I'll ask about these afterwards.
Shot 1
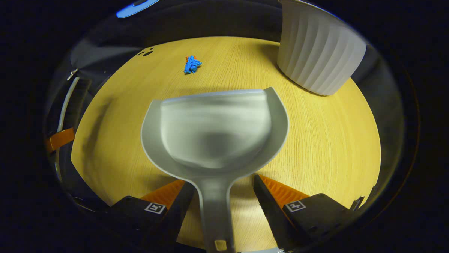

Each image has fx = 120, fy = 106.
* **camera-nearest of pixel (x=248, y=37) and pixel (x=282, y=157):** pixel (x=282, y=157)
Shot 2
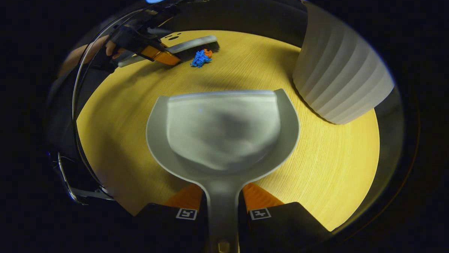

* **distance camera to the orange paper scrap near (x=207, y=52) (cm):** 23
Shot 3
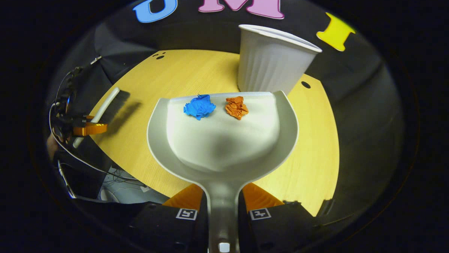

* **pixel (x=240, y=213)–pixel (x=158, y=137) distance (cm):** 14
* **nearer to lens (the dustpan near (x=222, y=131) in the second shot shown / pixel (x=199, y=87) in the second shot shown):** dustpan near (x=222, y=131) in the second shot shown
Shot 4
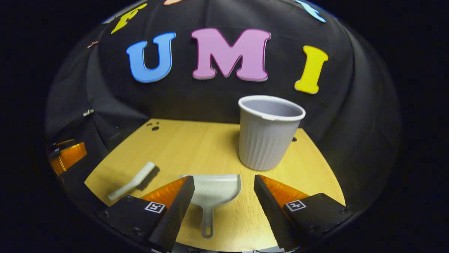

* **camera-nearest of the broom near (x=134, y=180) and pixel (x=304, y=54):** broom near (x=134, y=180)
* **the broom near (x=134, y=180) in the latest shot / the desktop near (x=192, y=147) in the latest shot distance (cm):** 34
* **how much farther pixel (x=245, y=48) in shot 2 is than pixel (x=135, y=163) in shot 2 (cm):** 12
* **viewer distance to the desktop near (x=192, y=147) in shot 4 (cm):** 56
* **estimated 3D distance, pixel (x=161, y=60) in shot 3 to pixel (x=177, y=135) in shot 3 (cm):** 60
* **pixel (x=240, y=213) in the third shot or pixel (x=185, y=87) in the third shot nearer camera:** pixel (x=240, y=213) in the third shot
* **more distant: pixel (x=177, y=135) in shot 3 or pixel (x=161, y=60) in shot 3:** pixel (x=161, y=60) in shot 3
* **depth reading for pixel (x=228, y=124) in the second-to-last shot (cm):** 17
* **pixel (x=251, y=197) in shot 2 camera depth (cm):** 9
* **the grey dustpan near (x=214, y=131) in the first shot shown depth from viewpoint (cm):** 17
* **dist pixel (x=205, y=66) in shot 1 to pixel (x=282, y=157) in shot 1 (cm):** 27
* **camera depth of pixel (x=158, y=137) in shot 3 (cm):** 15
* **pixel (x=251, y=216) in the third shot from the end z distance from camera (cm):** 6
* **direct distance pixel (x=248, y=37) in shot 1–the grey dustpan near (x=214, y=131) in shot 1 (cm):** 51
